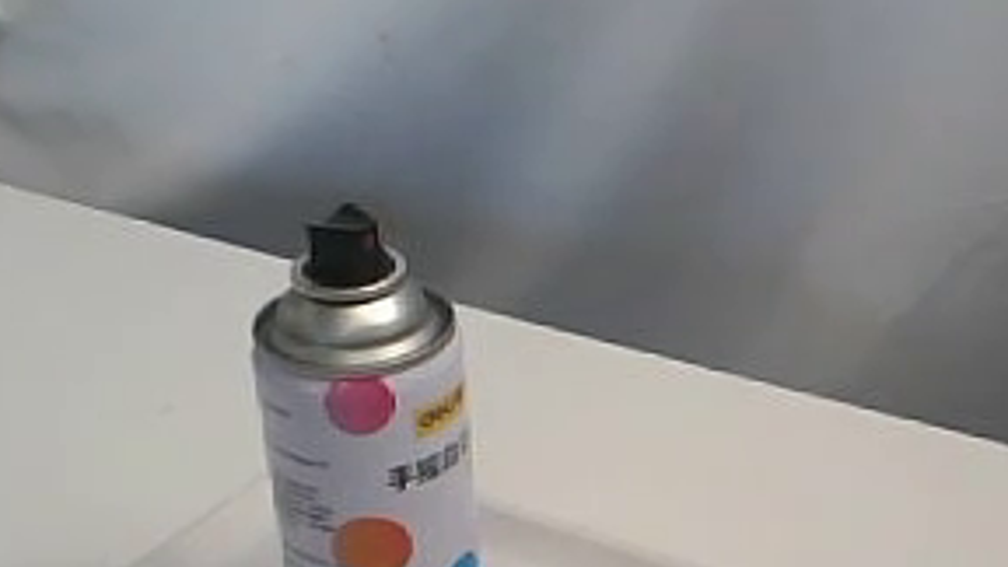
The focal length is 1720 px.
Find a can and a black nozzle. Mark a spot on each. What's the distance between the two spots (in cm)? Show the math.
Can: at (358, 358), depth ≈ 46.0 cm
Black nozzle: at (351, 257), depth ≈ 46.5 cm
Gap across the image ≈ 2.8 cm
Depth gap = 46.5 − 46.0 = 0.5 cm
Distance = √(gap across the image² + depth gap²) = √(2.8² + 0.5²) = 2.8 cm
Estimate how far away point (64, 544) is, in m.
0.625
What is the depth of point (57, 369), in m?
0.728
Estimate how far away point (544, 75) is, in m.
0.906
